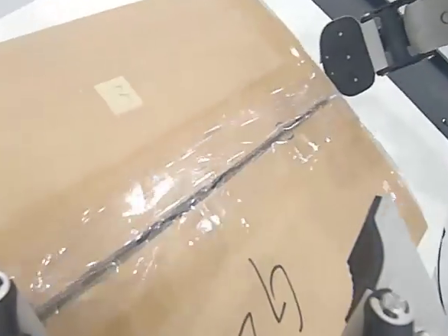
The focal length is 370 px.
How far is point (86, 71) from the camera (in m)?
0.186
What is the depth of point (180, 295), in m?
0.162
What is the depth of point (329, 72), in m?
0.281
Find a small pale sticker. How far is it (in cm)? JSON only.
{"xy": [115, 92], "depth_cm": 18.8}
